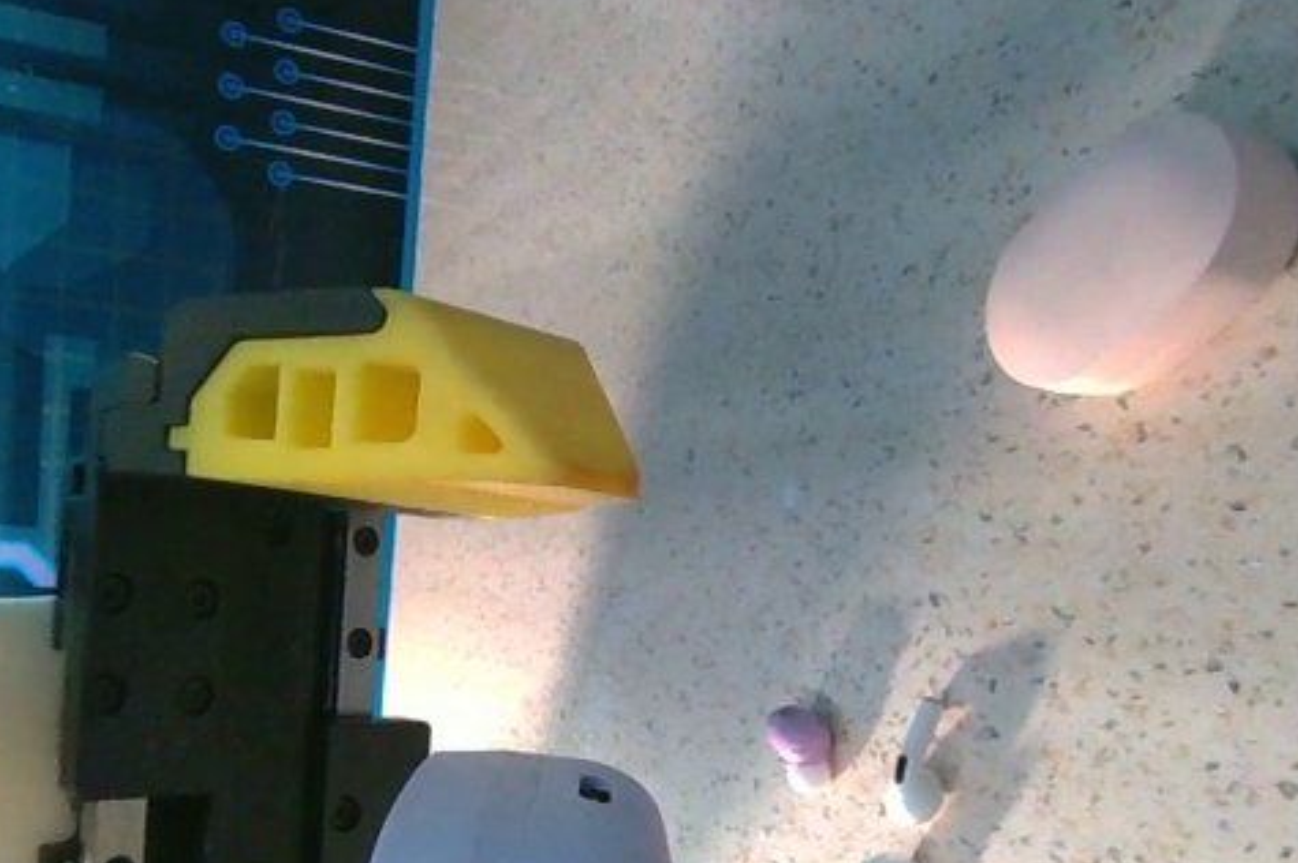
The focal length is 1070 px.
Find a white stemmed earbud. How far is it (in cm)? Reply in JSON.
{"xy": [914, 790], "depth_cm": 27.2}
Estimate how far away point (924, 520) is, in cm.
28.8
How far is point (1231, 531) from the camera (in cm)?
21.0
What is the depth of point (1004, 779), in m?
0.259
